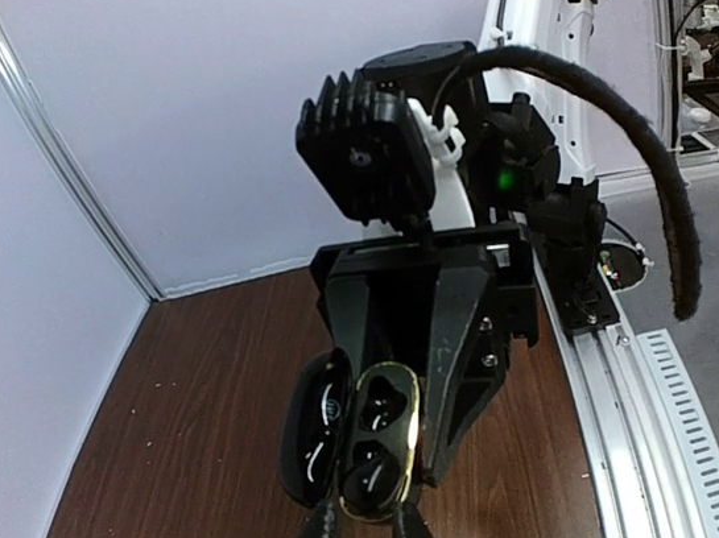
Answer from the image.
sensor-to-point at x=591, y=280 distance (inches)	19.1
sensor-to-point at x=593, y=313 distance (inches)	17.7
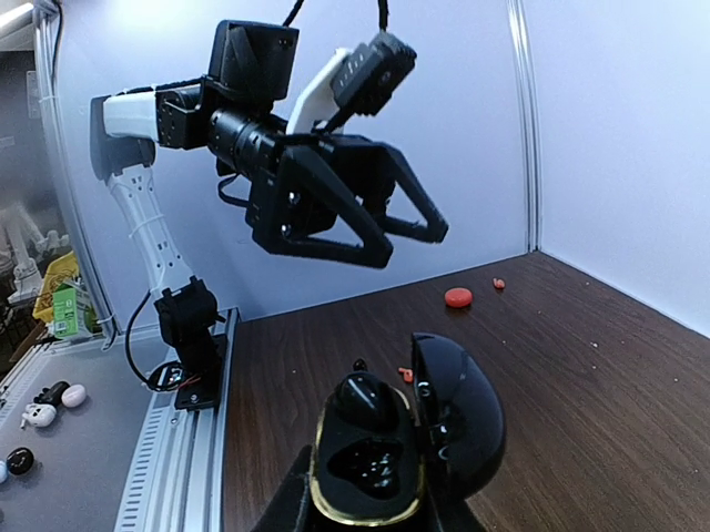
sensor-to-point at x=200, y=213 distance (inches)	27.0
sensor-to-point at x=354, y=297 distance (inches)	29.5
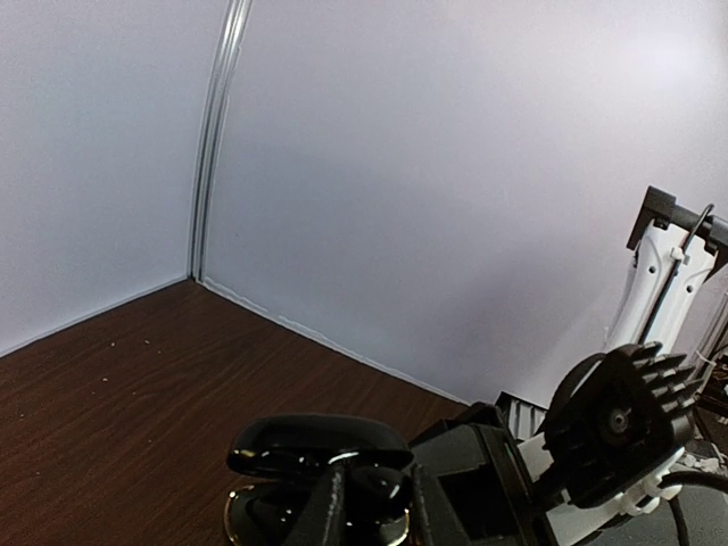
sensor-to-point at x=201, y=340 distance (inches)	23.4
sensor-to-point at x=530, y=420 distance (inches)	23.7
